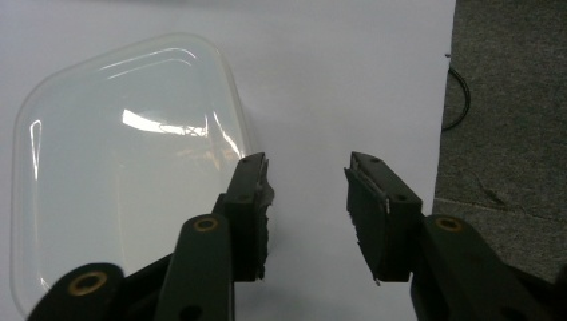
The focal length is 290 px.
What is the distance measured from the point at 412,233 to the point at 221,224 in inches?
1.89

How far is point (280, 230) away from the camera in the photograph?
17.9 centimetres

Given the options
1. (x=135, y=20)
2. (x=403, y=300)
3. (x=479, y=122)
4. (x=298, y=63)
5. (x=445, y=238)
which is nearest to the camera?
(x=445, y=238)

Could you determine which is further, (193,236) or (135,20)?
(135,20)

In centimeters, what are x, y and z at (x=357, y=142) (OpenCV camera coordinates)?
(4.8, -1.1, 18.8)

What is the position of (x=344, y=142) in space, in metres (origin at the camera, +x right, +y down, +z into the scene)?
(0.040, -0.012, 0.189)

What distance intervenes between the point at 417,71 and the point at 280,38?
10.0cm

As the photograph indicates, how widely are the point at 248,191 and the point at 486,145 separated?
0.94 meters

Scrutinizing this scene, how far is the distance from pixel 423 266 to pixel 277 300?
0.12m

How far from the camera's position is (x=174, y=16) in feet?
0.77

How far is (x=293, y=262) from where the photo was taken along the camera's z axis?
0.568 feet

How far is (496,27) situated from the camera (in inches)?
35.26

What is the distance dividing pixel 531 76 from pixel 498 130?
0.20 meters

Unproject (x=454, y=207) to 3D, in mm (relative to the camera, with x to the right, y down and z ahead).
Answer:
(463, 130, 782)

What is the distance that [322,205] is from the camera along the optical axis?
0.18 metres

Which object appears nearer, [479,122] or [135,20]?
[135,20]

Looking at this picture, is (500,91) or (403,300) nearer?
(403,300)

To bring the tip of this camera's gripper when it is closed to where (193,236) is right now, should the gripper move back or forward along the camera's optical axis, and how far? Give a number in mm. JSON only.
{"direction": "back", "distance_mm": 46}

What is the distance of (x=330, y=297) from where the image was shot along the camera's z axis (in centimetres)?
16.6

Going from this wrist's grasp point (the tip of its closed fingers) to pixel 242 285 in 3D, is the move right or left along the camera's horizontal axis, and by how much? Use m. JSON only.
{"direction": "left", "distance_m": 0.033}

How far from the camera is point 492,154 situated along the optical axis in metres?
0.80

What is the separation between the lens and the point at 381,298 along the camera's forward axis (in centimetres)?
16.2

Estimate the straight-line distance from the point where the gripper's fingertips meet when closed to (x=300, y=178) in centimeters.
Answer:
7.4

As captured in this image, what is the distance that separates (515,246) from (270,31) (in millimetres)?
858

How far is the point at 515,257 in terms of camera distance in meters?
0.73

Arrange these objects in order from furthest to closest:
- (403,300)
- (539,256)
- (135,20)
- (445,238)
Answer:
(539,256) → (135,20) → (403,300) → (445,238)

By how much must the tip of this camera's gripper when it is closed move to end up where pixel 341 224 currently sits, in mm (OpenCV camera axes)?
(27, 32, 64)
